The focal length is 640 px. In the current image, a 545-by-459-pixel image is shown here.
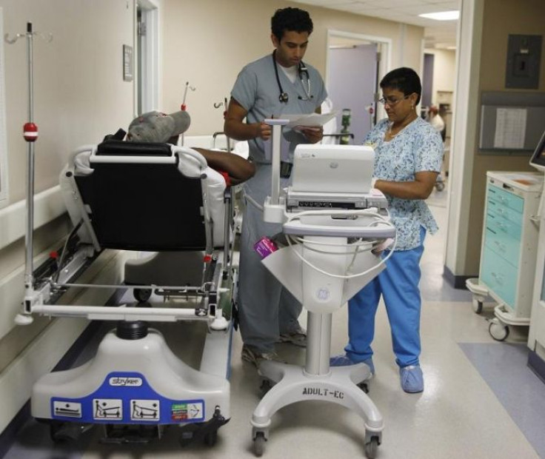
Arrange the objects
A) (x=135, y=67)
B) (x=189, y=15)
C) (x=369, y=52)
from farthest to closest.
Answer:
(x=369, y=52)
(x=189, y=15)
(x=135, y=67)

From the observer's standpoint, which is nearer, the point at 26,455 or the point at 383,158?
the point at 26,455

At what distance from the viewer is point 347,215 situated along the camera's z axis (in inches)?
82.0

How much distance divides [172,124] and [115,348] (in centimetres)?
91

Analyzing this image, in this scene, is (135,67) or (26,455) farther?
(135,67)

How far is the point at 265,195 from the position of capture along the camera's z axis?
2.78m

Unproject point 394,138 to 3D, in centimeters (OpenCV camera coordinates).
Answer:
(50, -37, 261)

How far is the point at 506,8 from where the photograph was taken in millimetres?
4031

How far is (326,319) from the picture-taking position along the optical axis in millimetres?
2314

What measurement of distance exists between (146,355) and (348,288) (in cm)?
71

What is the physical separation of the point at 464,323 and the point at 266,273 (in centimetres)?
146

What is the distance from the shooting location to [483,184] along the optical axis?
13.9 ft

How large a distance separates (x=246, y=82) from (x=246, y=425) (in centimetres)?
143

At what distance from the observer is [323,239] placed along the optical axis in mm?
2074

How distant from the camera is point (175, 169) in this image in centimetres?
214

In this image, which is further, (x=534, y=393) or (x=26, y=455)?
(x=534, y=393)

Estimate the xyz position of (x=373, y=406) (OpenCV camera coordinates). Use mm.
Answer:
(357, 626, 2244)

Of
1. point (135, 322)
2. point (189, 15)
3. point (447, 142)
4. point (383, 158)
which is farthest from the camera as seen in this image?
point (447, 142)

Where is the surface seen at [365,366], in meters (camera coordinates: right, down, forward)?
(0.38, 0.56, 2.57)

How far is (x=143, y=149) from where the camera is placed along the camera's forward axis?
2.14 meters

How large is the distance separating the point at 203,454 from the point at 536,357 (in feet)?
5.49

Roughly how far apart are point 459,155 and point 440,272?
96 centimetres

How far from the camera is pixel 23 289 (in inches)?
89.0
